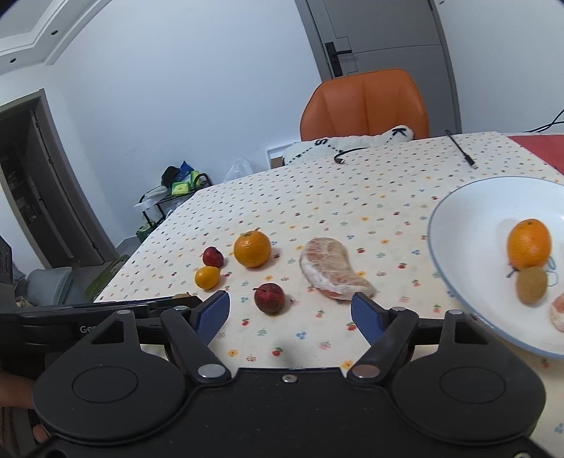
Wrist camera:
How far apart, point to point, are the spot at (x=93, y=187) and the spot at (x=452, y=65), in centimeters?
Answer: The distance separating the spot at (x=93, y=187) and the spot at (x=452, y=65) is roughly 332.5 cm.
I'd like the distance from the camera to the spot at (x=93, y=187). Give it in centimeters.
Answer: In this image, the depth of the spot at (x=93, y=187) is roughly 217.9 cm.
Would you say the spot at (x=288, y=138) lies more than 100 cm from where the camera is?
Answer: Yes
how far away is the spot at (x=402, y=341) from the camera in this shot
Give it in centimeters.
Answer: The camera is separated from the spot at (x=402, y=341) by 6.9 cm.
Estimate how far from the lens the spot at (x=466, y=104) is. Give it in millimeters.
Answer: In this image, the depth of the spot at (x=466, y=104) is roughly 1231 mm.
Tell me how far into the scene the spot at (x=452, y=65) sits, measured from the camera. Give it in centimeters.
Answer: The depth of the spot at (x=452, y=65) is 120.4 cm.
